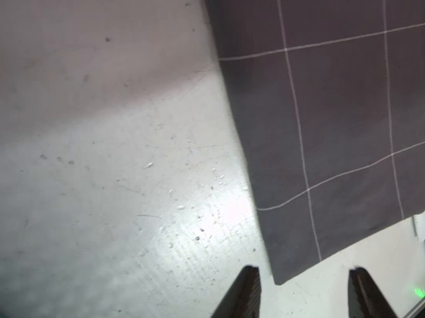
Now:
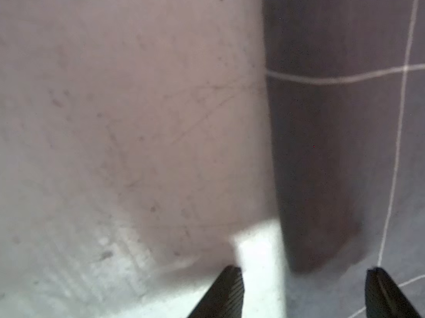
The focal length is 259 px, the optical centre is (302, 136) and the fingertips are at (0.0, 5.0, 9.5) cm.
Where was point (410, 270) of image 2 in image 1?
[326, 171]
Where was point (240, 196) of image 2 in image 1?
[216, 129]
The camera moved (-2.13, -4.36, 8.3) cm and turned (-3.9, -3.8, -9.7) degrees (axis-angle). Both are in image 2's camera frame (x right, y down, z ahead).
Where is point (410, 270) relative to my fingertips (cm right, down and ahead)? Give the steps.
Same point in image 1: (326, 171)
Lens distortion: small
Without the rotation = (326, 171) rotated by (3.9, 3.8, 9.7) degrees = (338, 158)
Disparity in y = 158 - 270 = -112 px
Pixels from centre = 158 - 136 = 22 px
Depth = (focal length * move down - pixels from centre * move ahead) / disparity = (259 * (-4.36) - 22 * 8.3) / (-112) = (-1129.24 - 182.6) / (-112) = -1311.84 / (-112) = 11.7 cm
Right of the camera ≈ 4.9 cm
Down from the camera ≈ 5.7 cm
Offset = (right, down, depth) - fingertips = (4.9, 5.7, 11.7) - (0.0, 5.0, 9.5) = (4.9, 0.7, 2.2) cm
Would the fingertips close on that exact spot? no
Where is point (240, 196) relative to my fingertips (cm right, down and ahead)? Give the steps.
Same point in image 1: (216, 129)
Lens distortion: small
Without the rotation = (216, 129) rotated by (3.9, 3.8, 9.7) degrees = (238, 99)
Disparity in y = 99 - 196 = -97 px
Pixels from centre = 99 - 136 = -37 px
Depth = (focal length * move down - pixels from centre * move ahead) / disparity = (259 * (-4.36) - (-37) * 8.3) / (-97) = (-1129.24 - (-307.1)) / (-97) = -822.14 / (-97) = 8.5 cm
Right of the camera ≈ -2.0 cm
Down from the camera ≈ 1.8 cm
Offset = (right, down, depth) - fingertips = (-2.0, 1.8, 8.5) - (0.0, 5.0, 9.5) = (-2.0, -3.2, -1.0) cm
Would the fingertips close on that exact spot? no
